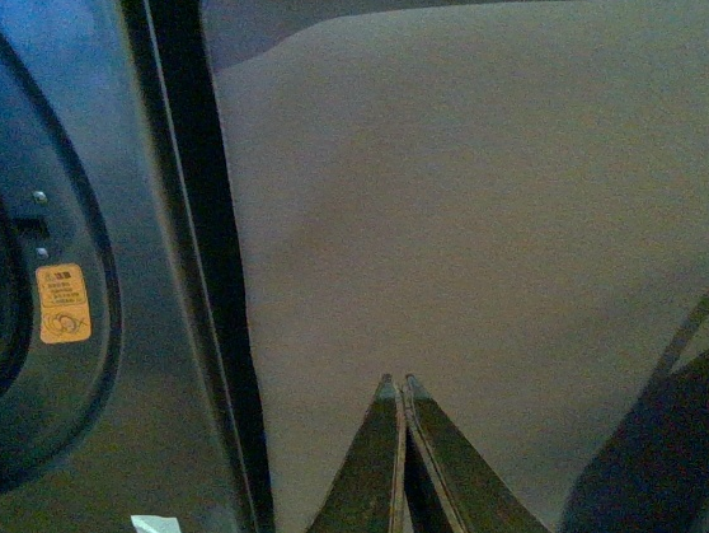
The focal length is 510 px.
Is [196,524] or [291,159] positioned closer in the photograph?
[291,159]

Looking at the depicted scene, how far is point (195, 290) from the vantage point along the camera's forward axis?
0.988ft

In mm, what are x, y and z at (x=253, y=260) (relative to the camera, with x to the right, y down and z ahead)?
(-60, -4, 302)

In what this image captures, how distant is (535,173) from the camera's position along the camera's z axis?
266 millimetres

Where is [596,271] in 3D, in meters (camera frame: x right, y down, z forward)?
(0.138, 0.003, 0.291)

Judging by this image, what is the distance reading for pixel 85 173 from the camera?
0.262 meters

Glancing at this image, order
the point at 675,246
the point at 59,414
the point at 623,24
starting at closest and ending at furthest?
the point at 623,24 → the point at 675,246 → the point at 59,414

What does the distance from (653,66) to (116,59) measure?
0.252 metres

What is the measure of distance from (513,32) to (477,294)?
0.141 meters

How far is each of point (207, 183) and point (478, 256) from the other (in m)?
0.160

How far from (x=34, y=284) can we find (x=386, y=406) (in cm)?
29.2

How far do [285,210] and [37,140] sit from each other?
0.433 feet

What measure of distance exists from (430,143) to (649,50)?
10.8 centimetres

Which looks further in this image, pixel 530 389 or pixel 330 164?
pixel 530 389

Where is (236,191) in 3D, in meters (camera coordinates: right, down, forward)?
(-0.066, -0.042, 0.282)

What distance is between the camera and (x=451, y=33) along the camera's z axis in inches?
9.32

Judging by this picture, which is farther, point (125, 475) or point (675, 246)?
point (125, 475)

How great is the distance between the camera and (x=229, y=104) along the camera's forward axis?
0.259 m

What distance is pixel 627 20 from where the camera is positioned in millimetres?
232

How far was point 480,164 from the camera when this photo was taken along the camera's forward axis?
26.5 cm

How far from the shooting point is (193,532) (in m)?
0.394

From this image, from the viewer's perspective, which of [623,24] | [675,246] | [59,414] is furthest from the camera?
[59,414]

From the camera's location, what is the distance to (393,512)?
0.065 m
